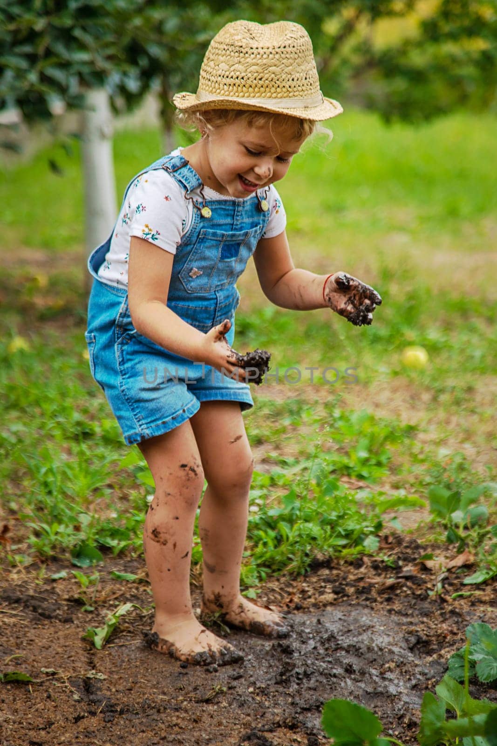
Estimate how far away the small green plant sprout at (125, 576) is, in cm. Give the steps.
Opposite edges: (110, 573), (140, 578)
True size ~ 9.1 cm
Size in the image = sqrt((140 - 110)**2 + (578 - 573)**2) = 30 px
Focal length ~ 1640 px
Depth = focal length * true size / size in the image = 1640 * 9.1 / 30 = 497.5 cm
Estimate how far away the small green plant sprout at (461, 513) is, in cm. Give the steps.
Opposite edges: (427, 495), (494, 495)
True size ~ 21.8 cm
Size in the image = 494 - 427 = 67 px
Depth = focal length * true size / size in the image = 1640 * 21.8 / 67 = 533.6 cm
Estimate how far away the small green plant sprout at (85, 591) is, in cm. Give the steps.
Opposite edges: (83, 573), (83, 610)
True size ~ 11.2 cm
Size in the image = 610 - 573 = 37 px
Depth = focal length * true size / size in the image = 1640 * 11.2 / 37 = 496.4 cm
